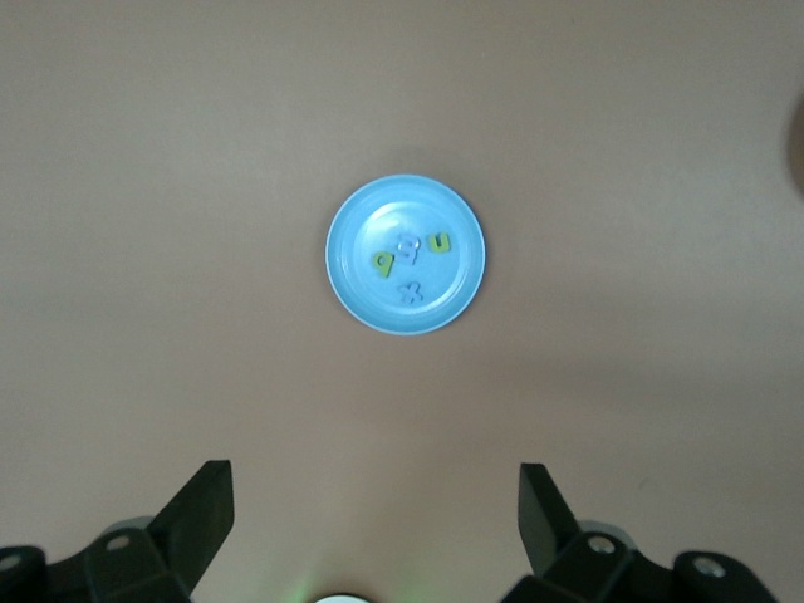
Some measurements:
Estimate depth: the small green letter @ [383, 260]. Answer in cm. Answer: The depth is 62.7 cm.
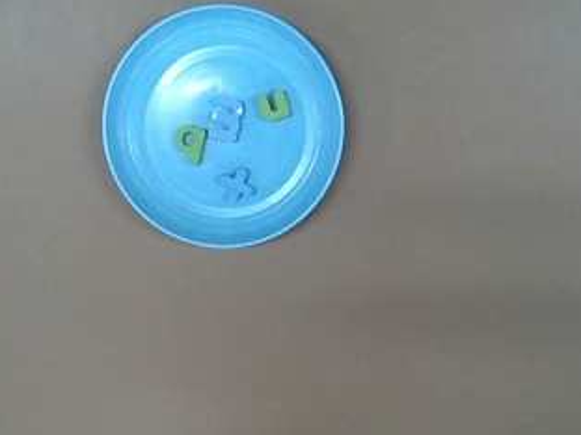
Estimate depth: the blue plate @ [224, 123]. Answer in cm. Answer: The depth is 61.2 cm.
